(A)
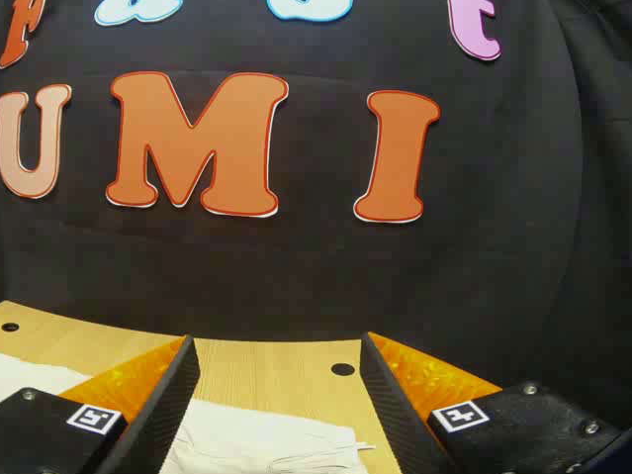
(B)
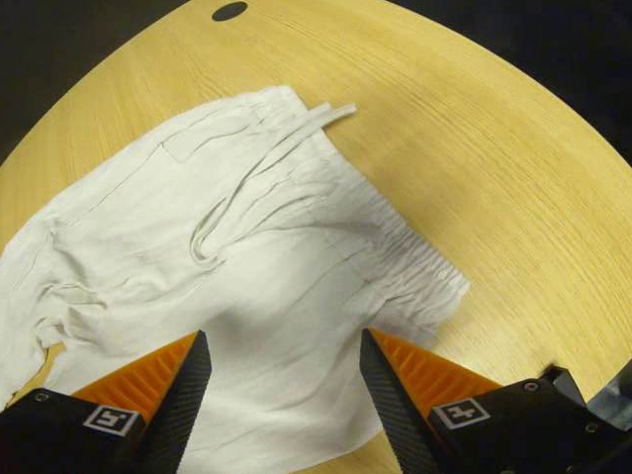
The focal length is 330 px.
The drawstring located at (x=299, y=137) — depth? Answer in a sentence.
I'd estimate 0.211 m.
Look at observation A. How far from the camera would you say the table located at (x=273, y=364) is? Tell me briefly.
0.626 m, roughly.
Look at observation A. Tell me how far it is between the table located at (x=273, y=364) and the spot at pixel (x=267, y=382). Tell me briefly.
Estimated: 0.067 m.
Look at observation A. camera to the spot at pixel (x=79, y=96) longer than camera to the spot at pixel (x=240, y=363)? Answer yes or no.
no
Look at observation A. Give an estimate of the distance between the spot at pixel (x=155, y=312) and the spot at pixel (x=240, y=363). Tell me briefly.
Just about 0.216 m.
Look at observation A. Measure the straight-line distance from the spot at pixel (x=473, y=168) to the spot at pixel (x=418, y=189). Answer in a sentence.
It comes to 0.140 m.
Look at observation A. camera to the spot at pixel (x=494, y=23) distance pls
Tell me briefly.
About 0.478 m from the camera.
